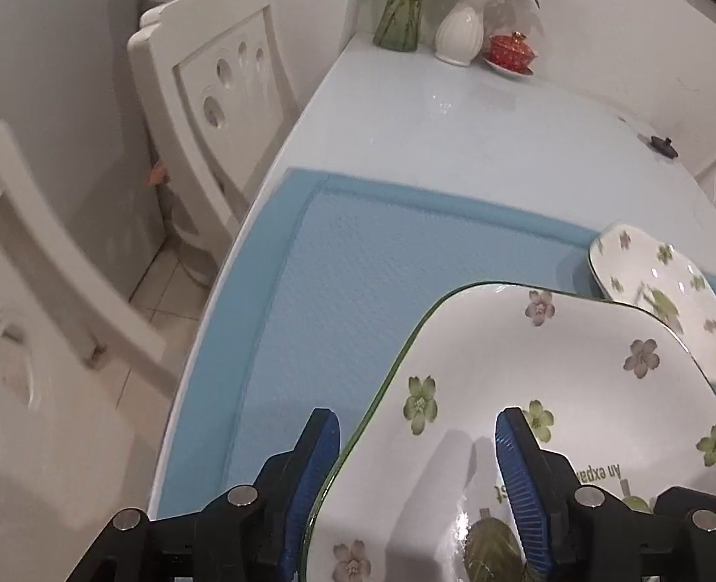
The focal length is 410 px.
How far apart are the white table @ (461, 117) and the red lidded cup @ (511, 51) in real space, point to point? Roughly is fine. Write numbers in words. Answer: three hundred two millimetres
How far is the white table @ (461, 117) from where the picture was taken? Roughly is fine. Write numbers in words. Answer: five hundred twenty-three millimetres
Let me know how far beyond the smaller matching plate @ (660, 289) the red lidded cup @ (511, 51) sits along the viewing direction. Roughly is fine. Write numbers in words. Answer: three hundred twenty-five millimetres
Please report the distance between the lens and pixel (535, 498). Roughly is fine. Write numbers in words. Answer: seventy-one millimetres
In terms of depth, which comes first from the camera: the blue mat @ (395, 269) or pixel (634, 375)? Answer: pixel (634, 375)
Of pixel (279, 236) and pixel (350, 425), which sits deeper in the scene? Answer: pixel (279, 236)
Report the depth value at pixel (684, 209). Roughly is fine. Write numbers in words. Answer: five hundred nine millimetres
Say the depth of pixel (89, 484). Roughly is fine. Write numbers in words. Answer: two hundred twenty-three millimetres
